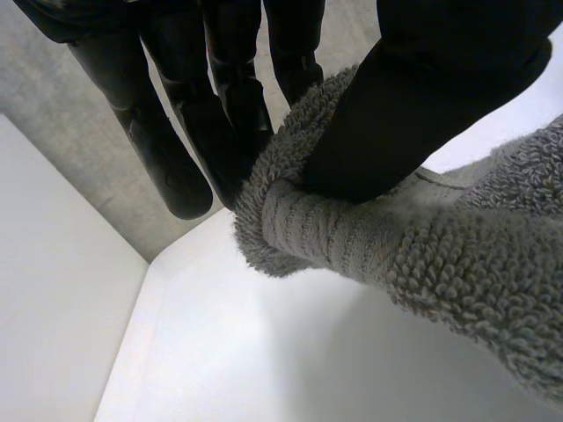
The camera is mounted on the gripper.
[request] need distance the spot at pixel <256, 71> to the spot at pixel <26, 234>
(Unit: inches)
[reply] 16.7 inches
[request] Please compare the spot at pixel <464, 380> and the spot at pixel <256, 71> and say which is nearer to the camera.
[reply] the spot at pixel <464, 380>
[request] How far back from the lens is the spot at pixel <156, 210>, in inches?
[reply] 25.7 inches
[request] At what distance from the camera does the spot at pixel <342, 362> appear, in inches?
[reply] 9.5 inches
